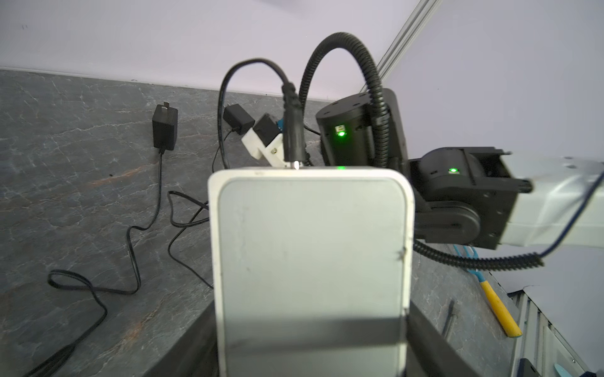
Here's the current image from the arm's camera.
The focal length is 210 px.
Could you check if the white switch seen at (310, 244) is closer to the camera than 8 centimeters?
Yes.
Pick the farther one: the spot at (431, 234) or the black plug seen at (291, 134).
The spot at (431, 234).
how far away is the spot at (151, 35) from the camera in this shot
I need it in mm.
About 354 millimeters.
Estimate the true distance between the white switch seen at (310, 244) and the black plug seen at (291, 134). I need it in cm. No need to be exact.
About 4 centimeters.
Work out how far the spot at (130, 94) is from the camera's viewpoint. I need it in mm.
About 348 millimeters.
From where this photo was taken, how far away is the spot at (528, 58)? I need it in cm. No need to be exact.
About 49 centimeters.
